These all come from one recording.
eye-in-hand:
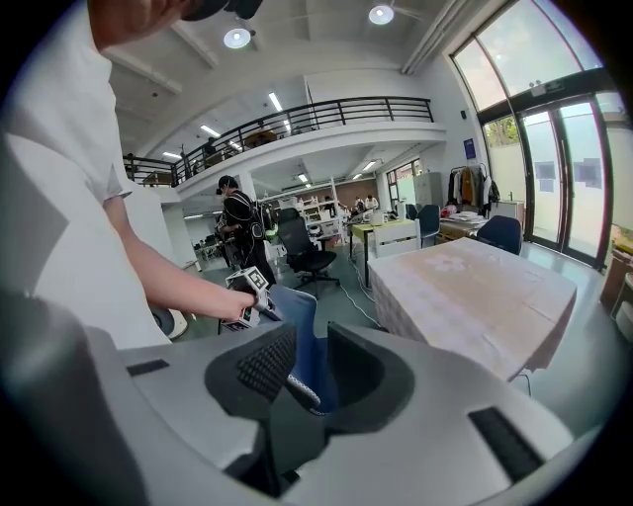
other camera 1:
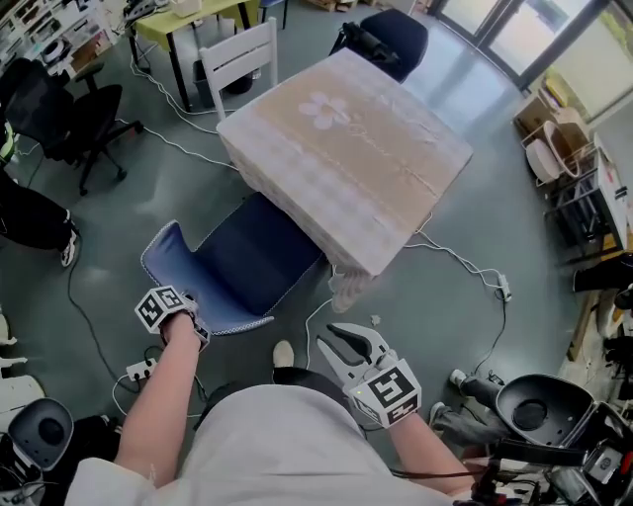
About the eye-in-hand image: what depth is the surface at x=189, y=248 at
about 16.0 feet
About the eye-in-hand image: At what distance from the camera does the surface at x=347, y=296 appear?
about 5.6 feet
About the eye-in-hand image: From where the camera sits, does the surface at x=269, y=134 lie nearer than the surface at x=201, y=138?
yes
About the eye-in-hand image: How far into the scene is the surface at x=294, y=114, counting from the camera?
about 9.7 feet
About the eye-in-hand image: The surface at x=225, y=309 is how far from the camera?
about 0.9 feet
